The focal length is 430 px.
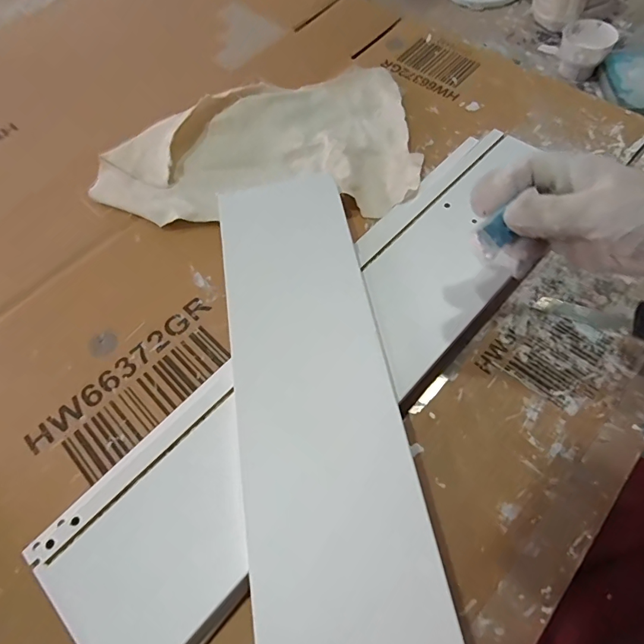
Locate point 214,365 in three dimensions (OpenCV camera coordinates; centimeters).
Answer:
(-9.9, 4.0, 40.5)

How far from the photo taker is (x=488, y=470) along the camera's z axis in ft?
1.104

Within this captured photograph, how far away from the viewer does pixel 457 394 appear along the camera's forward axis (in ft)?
1.208

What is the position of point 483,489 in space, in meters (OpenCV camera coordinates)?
(0.125, 0.128, 0.330)

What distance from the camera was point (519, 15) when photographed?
635mm

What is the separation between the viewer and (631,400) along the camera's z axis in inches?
13.89

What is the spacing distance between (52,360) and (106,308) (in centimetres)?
6.9

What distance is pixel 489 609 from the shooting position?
0.984 ft

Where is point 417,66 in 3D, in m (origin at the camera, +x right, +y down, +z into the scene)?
(0.131, -0.348, 0.580)

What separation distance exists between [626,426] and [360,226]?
0.998ft

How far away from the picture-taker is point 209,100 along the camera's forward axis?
53.1 cm

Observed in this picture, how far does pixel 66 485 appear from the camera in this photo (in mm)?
367

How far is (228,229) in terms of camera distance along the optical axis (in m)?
0.420

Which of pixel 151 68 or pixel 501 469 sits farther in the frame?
pixel 151 68

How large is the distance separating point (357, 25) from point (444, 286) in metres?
0.453

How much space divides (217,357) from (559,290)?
1.088 ft

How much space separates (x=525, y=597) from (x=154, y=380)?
0.342m

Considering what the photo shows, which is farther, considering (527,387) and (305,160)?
(305,160)

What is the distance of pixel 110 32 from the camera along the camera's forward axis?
605mm

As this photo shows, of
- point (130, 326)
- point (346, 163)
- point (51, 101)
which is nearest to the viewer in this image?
point (130, 326)

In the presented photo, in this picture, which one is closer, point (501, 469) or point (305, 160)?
point (501, 469)

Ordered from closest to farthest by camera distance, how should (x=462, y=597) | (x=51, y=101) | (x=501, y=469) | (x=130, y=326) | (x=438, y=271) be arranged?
(x=462, y=597)
(x=501, y=469)
(x=438, y=271)
(x=130, y=326)
(x=51, y=101)

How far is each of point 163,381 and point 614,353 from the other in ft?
1.325
